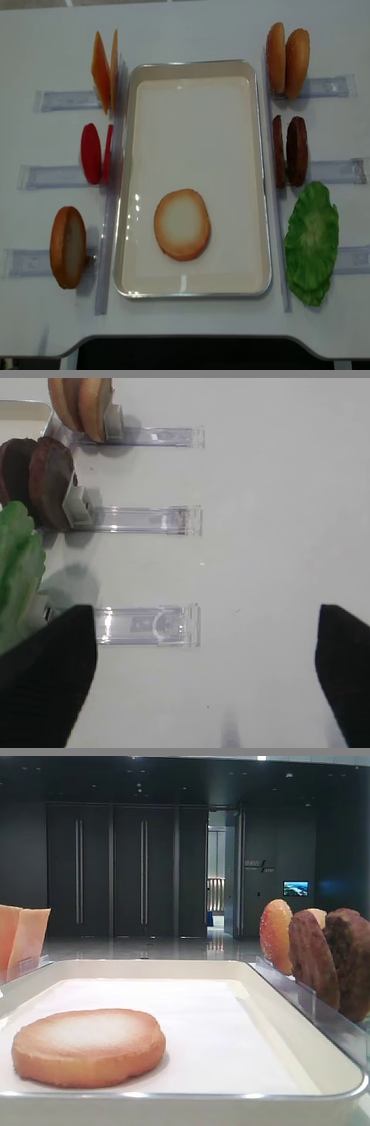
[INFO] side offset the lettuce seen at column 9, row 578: 0.132 m left
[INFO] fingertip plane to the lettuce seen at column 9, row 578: 0.128 m
